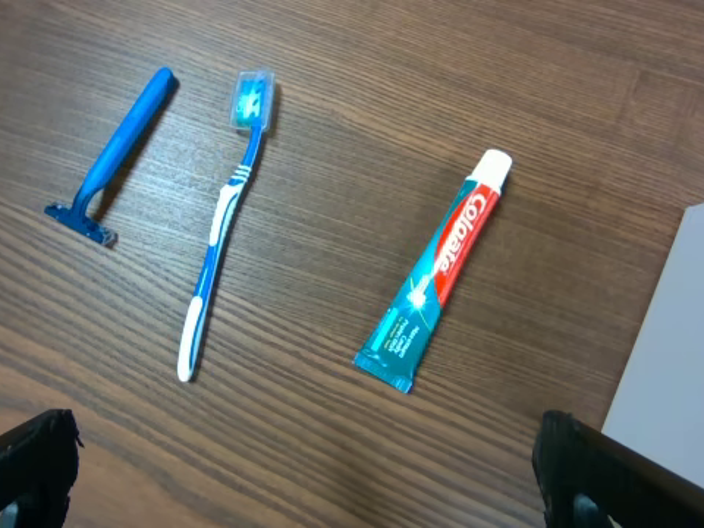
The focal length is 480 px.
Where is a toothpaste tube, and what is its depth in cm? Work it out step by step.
Position in the image: (390, 352)
Opposite edges: (380, 378), (494, 150)
Size in the image = √((494 - 380)² + (378 - 150)²) = 255 px
Physical size ≈ 14.3 cm
Depth = focal length × physical size / size in the image = 480 × 14.3 / 255 = 26.9 cm
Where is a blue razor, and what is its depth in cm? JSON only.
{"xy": [71, 217], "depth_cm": 27.8}
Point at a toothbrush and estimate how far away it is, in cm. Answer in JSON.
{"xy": [251, 110], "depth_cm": 28.0}
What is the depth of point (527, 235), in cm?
27.8
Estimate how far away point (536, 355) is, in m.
0.27
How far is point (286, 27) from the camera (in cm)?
29.9
